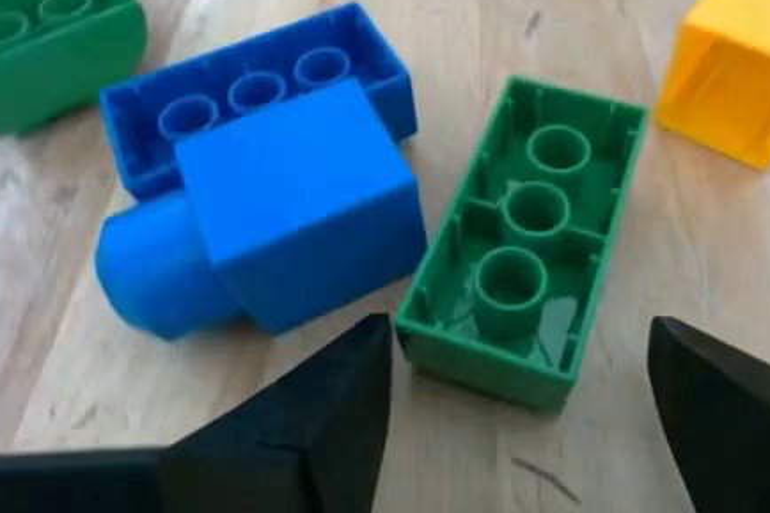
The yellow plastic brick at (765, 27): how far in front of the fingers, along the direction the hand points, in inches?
~1.3 in
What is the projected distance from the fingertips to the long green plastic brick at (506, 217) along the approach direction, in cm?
~0.5 cm
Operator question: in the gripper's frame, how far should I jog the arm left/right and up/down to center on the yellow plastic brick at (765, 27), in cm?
Right: 5.1 cm and up: 5.6 cm
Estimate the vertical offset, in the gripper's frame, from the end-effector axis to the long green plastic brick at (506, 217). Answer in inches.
Up: 0.9 in
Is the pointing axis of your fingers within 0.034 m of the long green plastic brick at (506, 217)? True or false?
True
